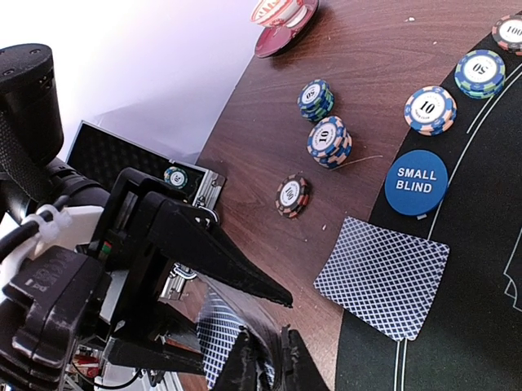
Operator: How far should the hand move laterally to line up with the blue button, in mm? Use a full sentence.
Robot: Taken left-right from the claw, the blue button is located 101 millimeters right.
Operator: Please estimate how far the blue button lies ahead of the gripper tips along its pointing axis. [mm] Use a full sentence.
Robot: The axial distance from the jaws to the blue button is 95 millimeters.
